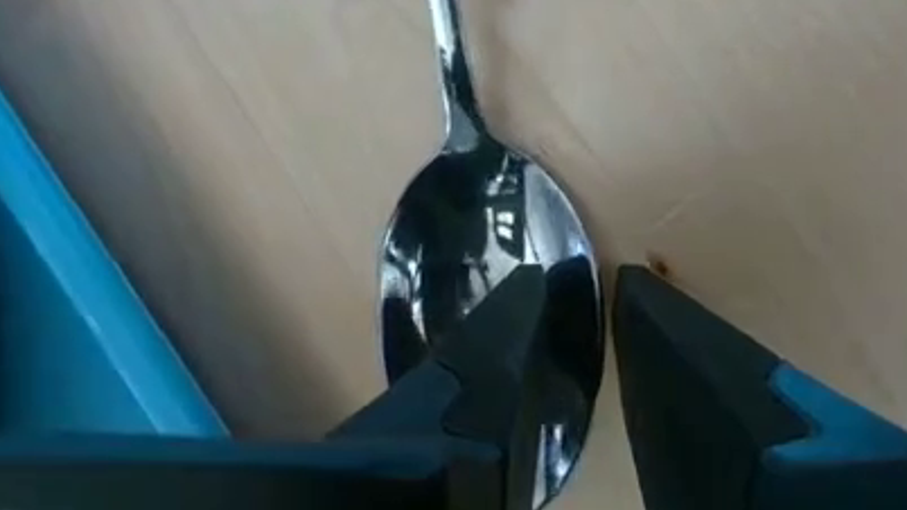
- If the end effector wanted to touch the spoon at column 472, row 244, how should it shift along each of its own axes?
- 1.6 cm left / 0.8 cm up / 0.1 cm forward
